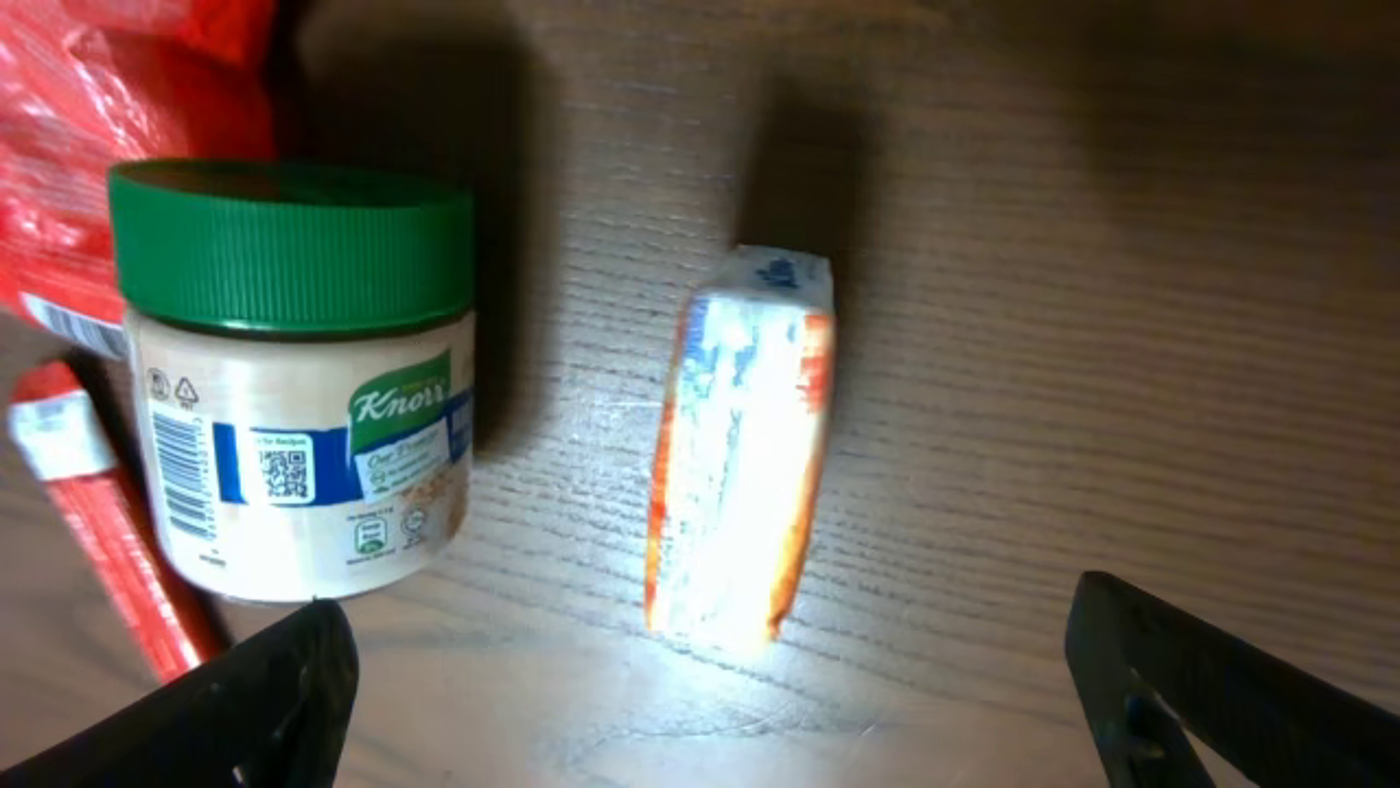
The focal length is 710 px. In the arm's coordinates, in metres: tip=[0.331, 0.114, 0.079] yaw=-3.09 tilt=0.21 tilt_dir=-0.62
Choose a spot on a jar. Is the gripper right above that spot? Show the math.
Jar: pixel (294, 265)
Where the gripper would land: (727, 525)
Gap right in the image: about -0.077 m
Gap up in the image: about 0.045 m
Image right, in the arm's axes = (cos(yaw), sin(yaw)) = (cos(-3.09), sin(-3.09)) = (-0.999, -0.052)
Image up, in the arm's axes = (-sin(yaw), cos(yaw)) = (0.052, -0.999)
Move = gap right * image right + gap up * image up = -0.077 * (-0.999, -0.052) + 0.045 * (0.052, -0.999) = (0.079, -0.041) m
Target = tip + move = (0.331, 0.114) + (0.079, -0.041) = (0.410, 0.073) m
Length of the move = sqrt(0.079^2 + (-0.041)^2) = 0.089 m
Lined up (within 0.02 m)? 0.089 >= 0.02, so no
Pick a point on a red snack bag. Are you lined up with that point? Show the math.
Red snack bag: pixel (55, 427)
Where the gripper would land: (727, 525)
Gap right in the image: about -0.209 m
Gap up in the image: about -0.012 m (measured parallel to the ground, though from here the point appears above the landing spot)
Image right, in the arm's axes = (cos(yaw), sin(yaw)) = (cos(-3.09), sin(-3.09)) = (-0.999, -0.052)
Image up, in the arm's axes = (-sin(yaw), cos(yaw)) = (0.052, -0.999)
Move = gap right * image right + gap up * image up = -0.209 * (-0.999, -0.052) + (-0.012) * (0.052, -0.999) = (0.208, 0.023) m
Target = tip + move = (0.331, 0.114) + (0.208, 0.023) = (0.539, 0.137) m
Length of the move = sqrt(0.208^2 + 0.023^2) = 0.209 m
Lined up (within 0.02 m)? 0.209 >= 0.02, so no
